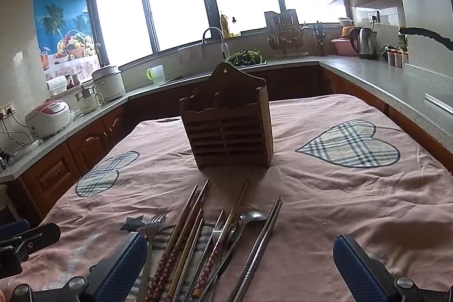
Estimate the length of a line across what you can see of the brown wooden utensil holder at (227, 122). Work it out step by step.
True size ≈ 19.0 cm
Opposite edges: (219, 64), (230, 165)
Apparent size = √((230 - 219)² + (165 - 64)²) = 102 px
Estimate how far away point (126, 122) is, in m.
1.58
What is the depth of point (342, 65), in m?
1.02
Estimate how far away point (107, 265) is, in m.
0.08
